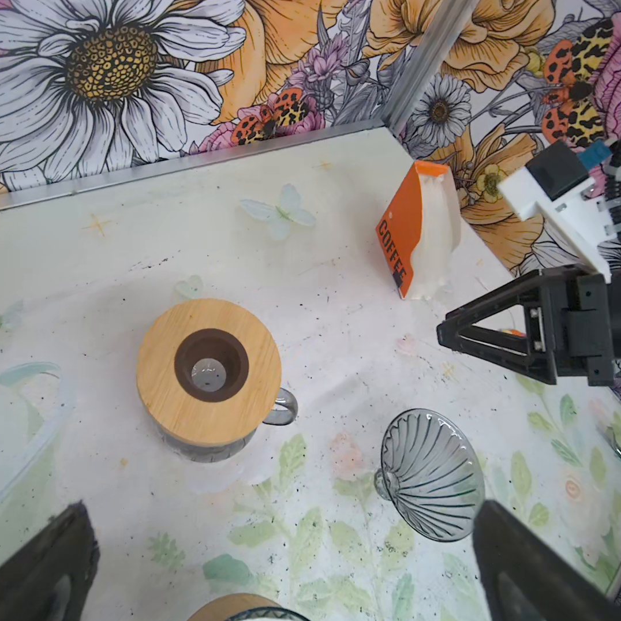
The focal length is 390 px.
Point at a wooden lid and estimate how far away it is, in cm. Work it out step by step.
Pixel: (201, 329)
Endpoints: (209, 299), (209, 446)
Apparent size = 446 − 299 = 147 px
Physical size ≈ 11.9 cm
Depth = focal length × physical size ÷ apparent size = 390 × 11.9 ÷ 147 = 31.6 cm
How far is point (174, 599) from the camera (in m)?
0.330
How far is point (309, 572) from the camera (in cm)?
36.9
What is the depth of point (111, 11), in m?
0.398
